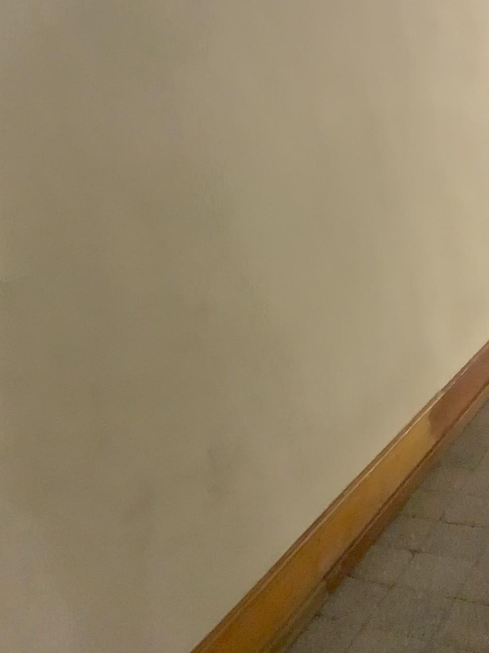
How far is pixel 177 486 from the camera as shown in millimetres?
1925

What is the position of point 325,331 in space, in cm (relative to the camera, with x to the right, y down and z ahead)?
(27, 1, 252)

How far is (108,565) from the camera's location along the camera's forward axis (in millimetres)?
1724

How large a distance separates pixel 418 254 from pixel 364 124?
2.12 feet

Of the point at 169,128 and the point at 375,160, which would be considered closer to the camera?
the point at 169,128

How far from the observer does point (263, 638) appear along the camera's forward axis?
85.2 inches

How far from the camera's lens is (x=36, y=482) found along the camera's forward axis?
5.11 feet

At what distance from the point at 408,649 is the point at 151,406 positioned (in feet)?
3.21

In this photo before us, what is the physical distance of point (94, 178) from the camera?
1683mm

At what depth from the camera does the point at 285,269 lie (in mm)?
2329

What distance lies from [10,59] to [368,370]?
1706 millimetres

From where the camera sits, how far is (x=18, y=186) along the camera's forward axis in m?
1.51

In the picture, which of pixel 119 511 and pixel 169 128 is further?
pixel 169 128

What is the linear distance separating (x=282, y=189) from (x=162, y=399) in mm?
804

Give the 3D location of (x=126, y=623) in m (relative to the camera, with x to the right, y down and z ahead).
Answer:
(-0.26, 0.66, 1.77)

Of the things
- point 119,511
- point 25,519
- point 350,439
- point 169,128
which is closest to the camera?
point 25,519

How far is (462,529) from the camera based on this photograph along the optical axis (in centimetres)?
262

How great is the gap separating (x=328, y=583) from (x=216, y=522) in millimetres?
565

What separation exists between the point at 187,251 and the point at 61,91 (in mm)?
521

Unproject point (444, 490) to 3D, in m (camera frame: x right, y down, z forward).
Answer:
(0.75, 0.61, 2.89)

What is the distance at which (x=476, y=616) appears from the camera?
2179 mm

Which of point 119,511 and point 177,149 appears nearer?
point 119,511

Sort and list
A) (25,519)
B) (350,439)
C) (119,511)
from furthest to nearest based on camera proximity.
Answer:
(350,439)
(119,511)
(25,519)
